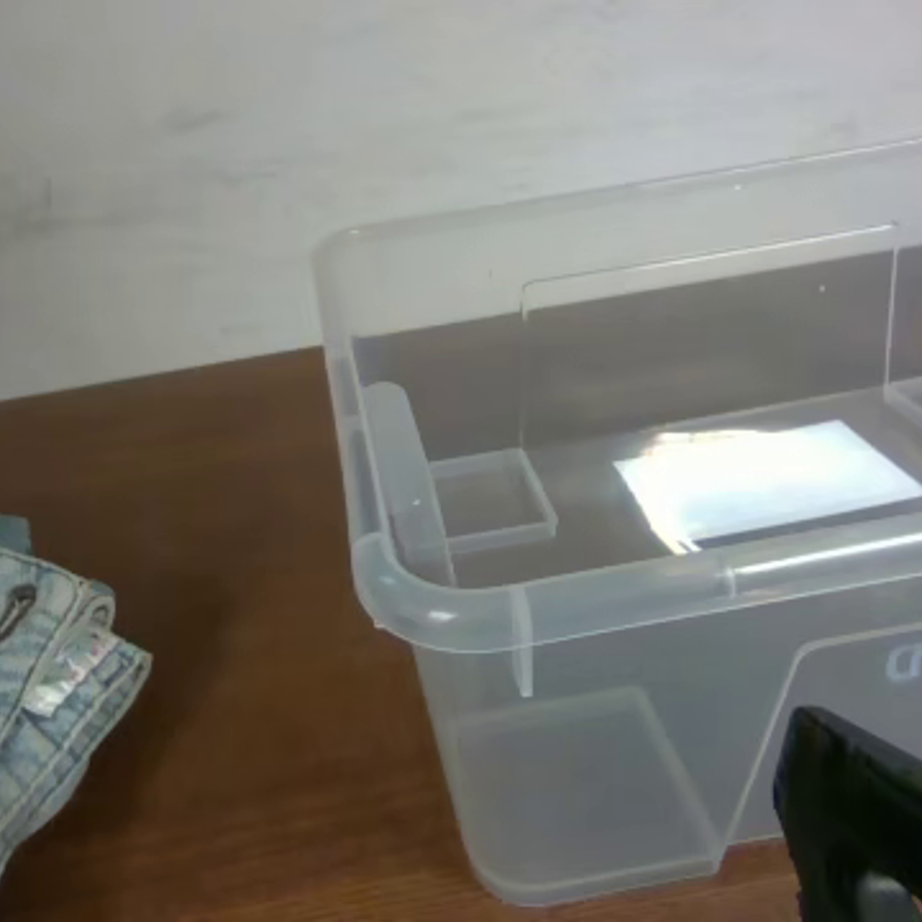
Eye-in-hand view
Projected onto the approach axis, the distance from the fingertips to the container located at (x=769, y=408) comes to 35.4 cm.
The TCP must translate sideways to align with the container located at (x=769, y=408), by 21.5 cm to the right.
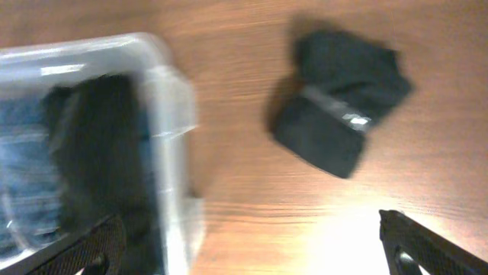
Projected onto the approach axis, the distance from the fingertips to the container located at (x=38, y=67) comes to 18.7 cm.
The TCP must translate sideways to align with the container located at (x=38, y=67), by 21.2 cm to the left.
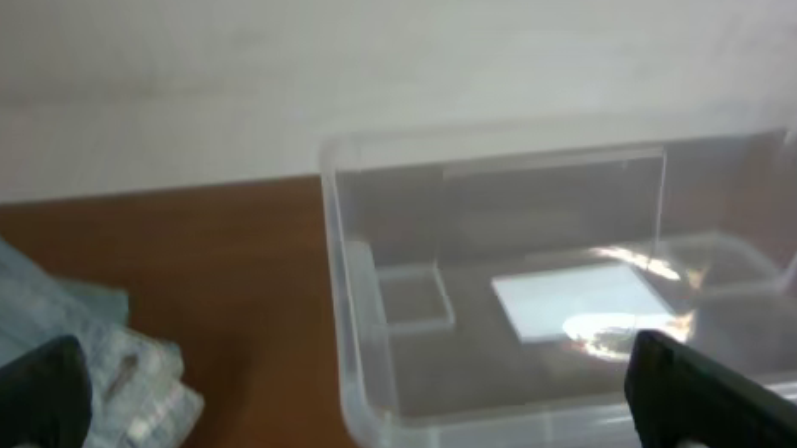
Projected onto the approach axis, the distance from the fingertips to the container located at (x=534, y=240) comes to 34.2 cm.
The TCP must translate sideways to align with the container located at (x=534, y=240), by 15.3 cm to the right.
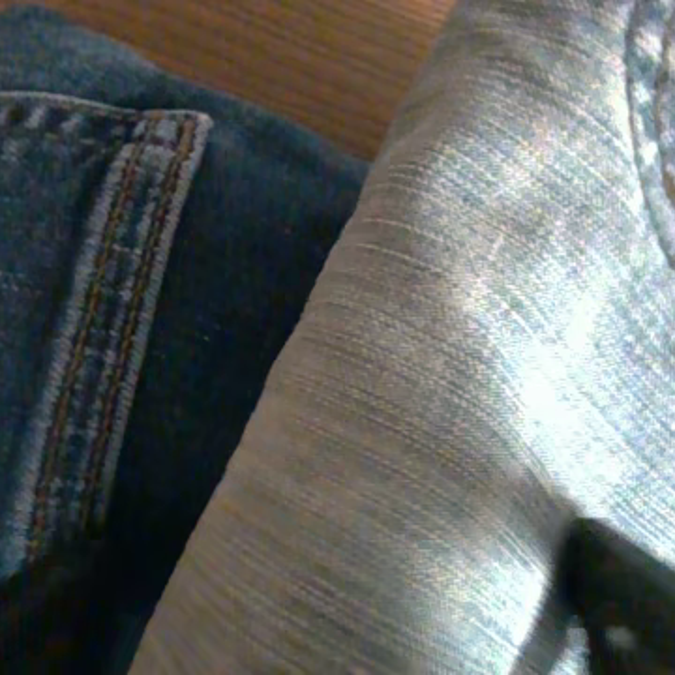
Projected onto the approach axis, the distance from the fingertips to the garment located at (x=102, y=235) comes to 2.9 cm.
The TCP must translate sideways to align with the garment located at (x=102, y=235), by 4.0 cm to the left.
